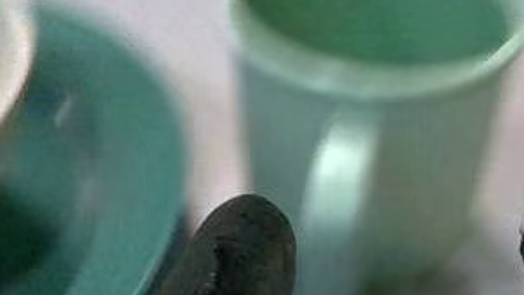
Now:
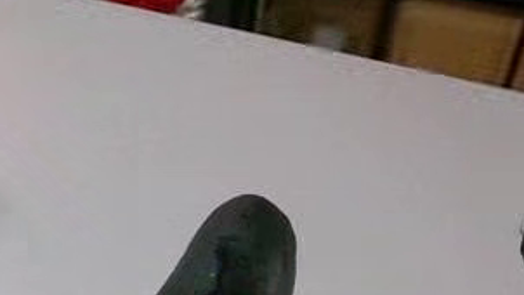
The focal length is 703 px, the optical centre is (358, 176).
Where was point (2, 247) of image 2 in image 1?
out of view
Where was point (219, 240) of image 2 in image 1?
on the gripper
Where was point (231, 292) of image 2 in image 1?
on the gripper
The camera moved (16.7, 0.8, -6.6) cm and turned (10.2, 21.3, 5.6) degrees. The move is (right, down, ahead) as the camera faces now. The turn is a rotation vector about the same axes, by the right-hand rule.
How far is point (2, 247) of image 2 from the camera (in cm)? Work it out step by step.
Match in image 1: out of view, so can't triangulate
Depth by eye ≈ 31.9 cm
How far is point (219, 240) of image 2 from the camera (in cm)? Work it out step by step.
Match in image 1: it moves with the camera, so can't triangulate
Depth by eye ≈ 8.1 cm
